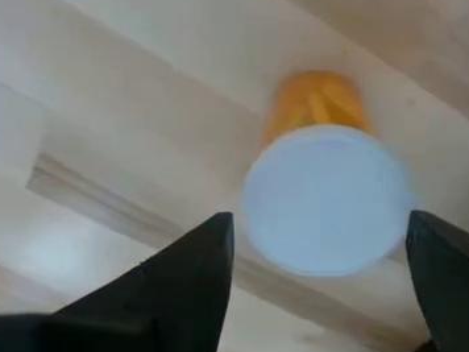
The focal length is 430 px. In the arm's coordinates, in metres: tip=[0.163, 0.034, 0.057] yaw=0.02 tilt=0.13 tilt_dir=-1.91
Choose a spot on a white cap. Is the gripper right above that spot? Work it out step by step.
White cap: at (328, 199)
Where the gripper would land: (322, 222)
Gap right in the image ≈ 0.001 m
Gap up in the image ≈ 0.007 m
Image right, in the arm's axes = (cos(yaw), sin(yaw)) = (cos(0.02), sin(0.02)) = (1.000, 0.020)
Image up, in the arm's axes = (-sin(yaw), cos(yaw)) = (-0.020, 1.000)
Move = gap right * image right + gap up * image up = 0.001 * (1.000, 0.020) + 0.007 * (-0.020, 1.000) = (0.001, 0.007) m
Target = tip + move = (0.163, 0.034) + (0.001, 0.007) = (0.164, 0.041) m
Distance to move = sqrt(0.001^2 + 0.007^2) = 0.007 m
Lined up (within 0.02 m)? 0.007 < 0.02, so yes
